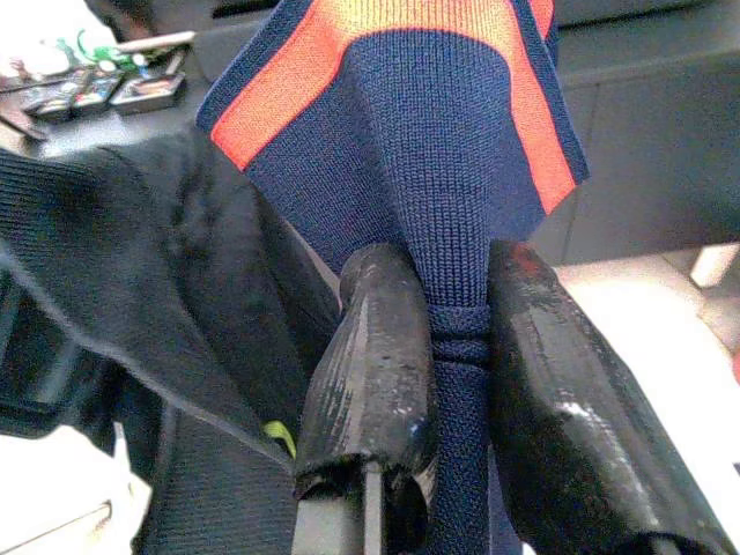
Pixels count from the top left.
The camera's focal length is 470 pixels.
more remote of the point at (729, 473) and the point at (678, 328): the point at (678, 328)
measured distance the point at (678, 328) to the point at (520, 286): 99.7 centimeters
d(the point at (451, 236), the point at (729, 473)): 88.9 centimeters
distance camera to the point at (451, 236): 7.9 centimeters
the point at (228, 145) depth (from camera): 12.0 centimeters
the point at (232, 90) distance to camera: 11.5 centimeters
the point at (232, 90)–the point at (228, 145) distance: 1.3 centimeters
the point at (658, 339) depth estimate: 87.4 centimeters
